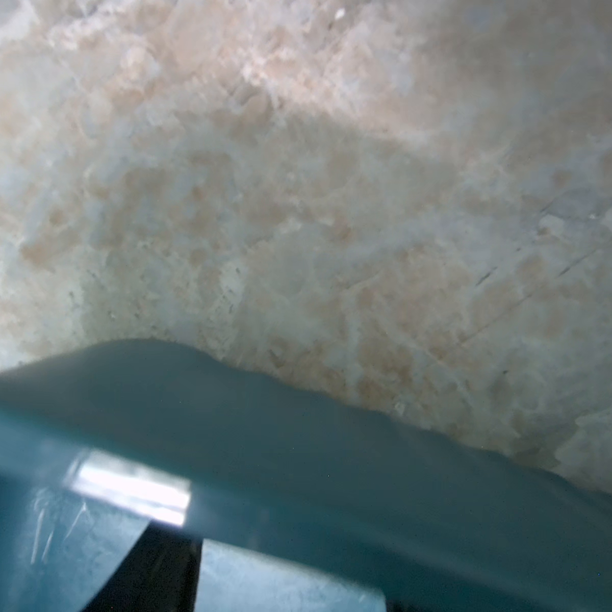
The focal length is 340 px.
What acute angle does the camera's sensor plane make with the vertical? around 79°
